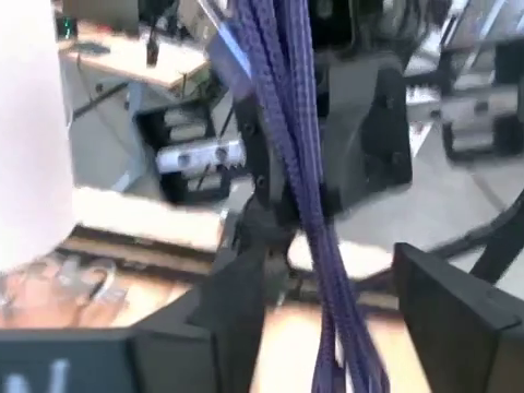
side offset the lamp at [11, 179] - left: 24.3 cm
measured depth of the lamp at [11, 179] - 27.9 cm
